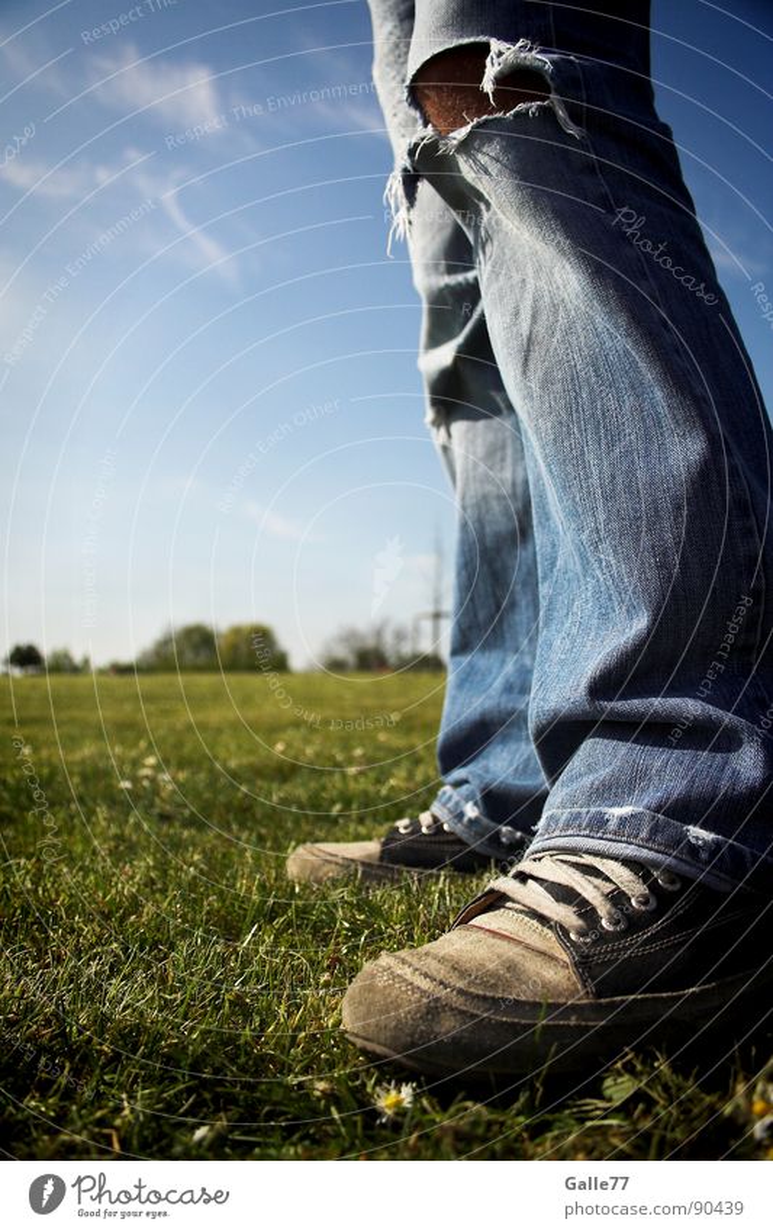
How far are the shoelace at (585, 887) and the shoe sole at (363, 871) from each other?
300 millimetres
Which sits closer to the camera, the rolled jean cuff at (476, 823) or the shoelace at (585, 887), in this frame?
The shoelace
In this image, which is closer: the torn knee hole at (469, 87) or the sneaker at (401, 853)?
The torn knee hole
Compute the depth of the shoe sole at (363, 871) in camera coordinates.
1035 millimetres
